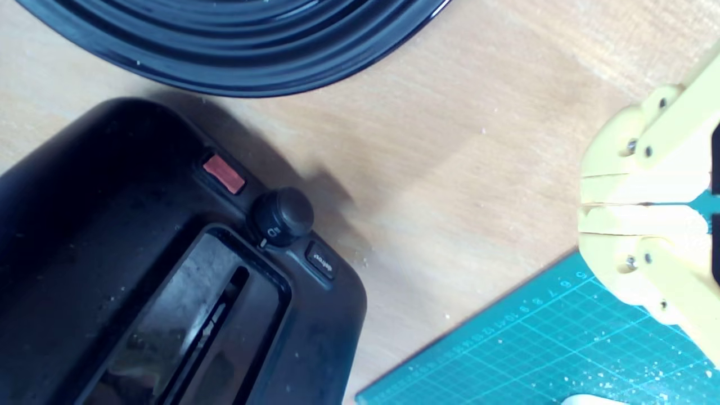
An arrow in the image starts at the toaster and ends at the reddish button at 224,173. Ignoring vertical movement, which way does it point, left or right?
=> right
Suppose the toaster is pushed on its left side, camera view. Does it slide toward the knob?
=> yes
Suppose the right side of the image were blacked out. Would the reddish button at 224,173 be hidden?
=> no
